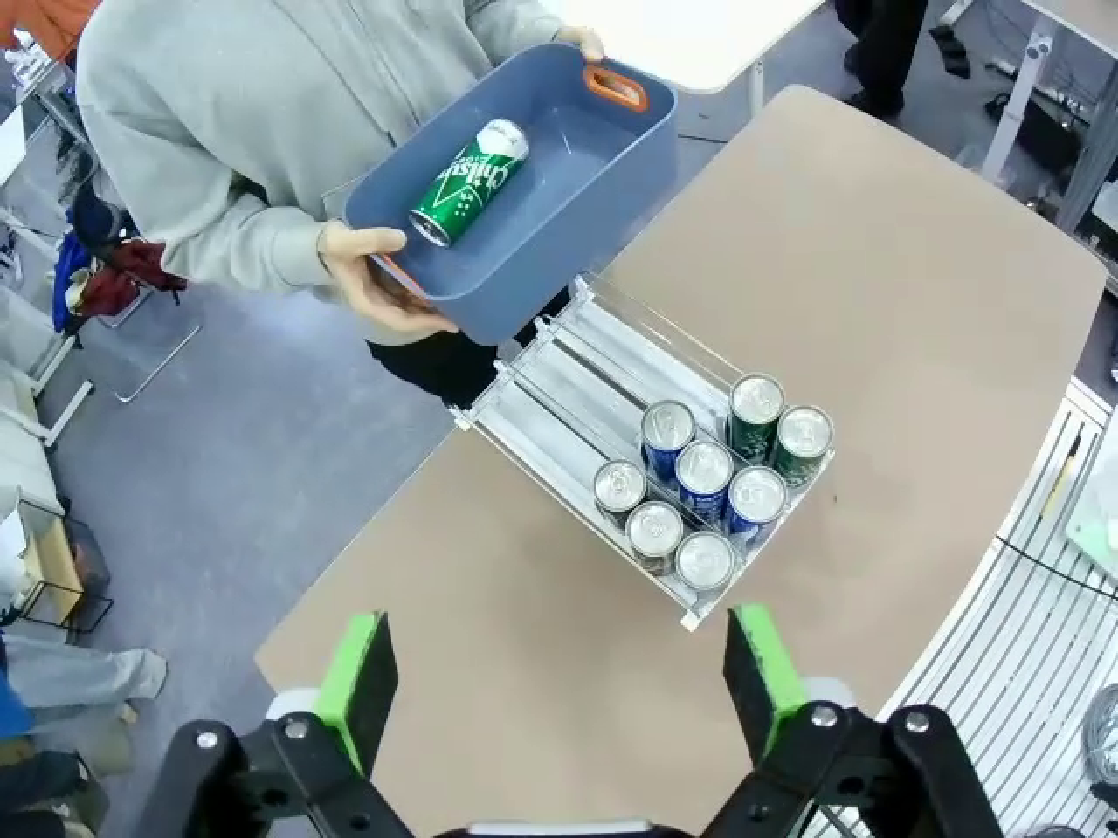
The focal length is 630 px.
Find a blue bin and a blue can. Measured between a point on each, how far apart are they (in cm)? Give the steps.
Blue bin: pixel (596, 121), depth: about 59.5 cm
Blue can: pixel (704, 467), depth: about 55.1 cm
Gap across the image: about 36.1 cm
Depth gap = 59.5 - 55.1 = 4.4 cm
Total distance = sqrt(gap across the image^2 + depth gap^2) = sqrt(36.1^2 + 4.4^2) = 36.4 cm
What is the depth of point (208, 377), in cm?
209.1
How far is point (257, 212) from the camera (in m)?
0.575
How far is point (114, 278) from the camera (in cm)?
181.9
